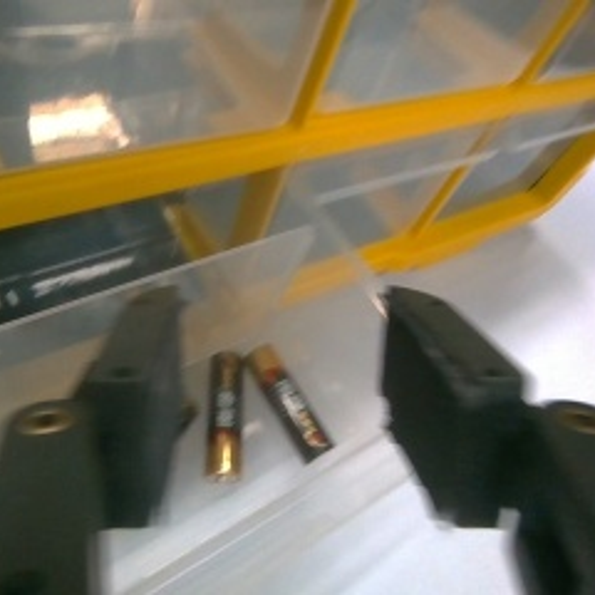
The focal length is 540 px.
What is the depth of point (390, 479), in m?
0.243
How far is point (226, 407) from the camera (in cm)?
20.1
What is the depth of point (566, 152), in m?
0.337
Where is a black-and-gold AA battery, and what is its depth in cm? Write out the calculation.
Position in the image: (283, 392)
Endpoints: (255, 349), (319, 452)
Size in the image = √((319 − 255)² + (452 − 349)²) = 121 px
True size ≈ 4.8 cm
Depth = focal length × true size / size in the image = 540 × 4.8 / 121 = 21.4 cm
